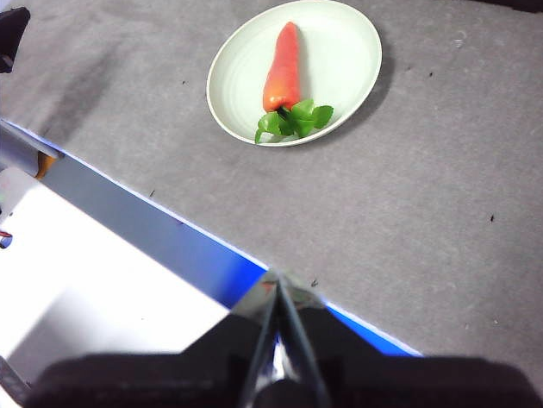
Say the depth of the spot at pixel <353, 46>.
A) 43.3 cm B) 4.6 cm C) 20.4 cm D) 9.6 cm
A
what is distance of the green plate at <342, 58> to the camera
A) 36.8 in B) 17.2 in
B
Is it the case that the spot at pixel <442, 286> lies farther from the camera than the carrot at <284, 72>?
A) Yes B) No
B
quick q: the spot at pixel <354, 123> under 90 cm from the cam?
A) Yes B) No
A
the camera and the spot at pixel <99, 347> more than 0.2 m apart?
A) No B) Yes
B
